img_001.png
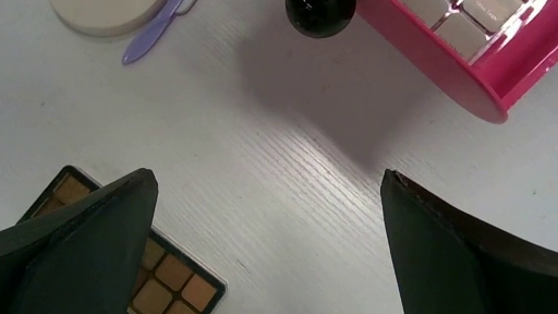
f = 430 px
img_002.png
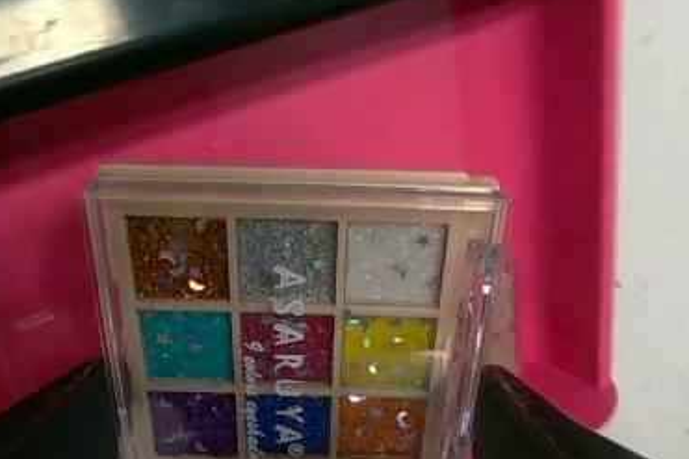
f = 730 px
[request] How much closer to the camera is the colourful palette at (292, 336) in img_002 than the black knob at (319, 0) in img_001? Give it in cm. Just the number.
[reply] 4.4
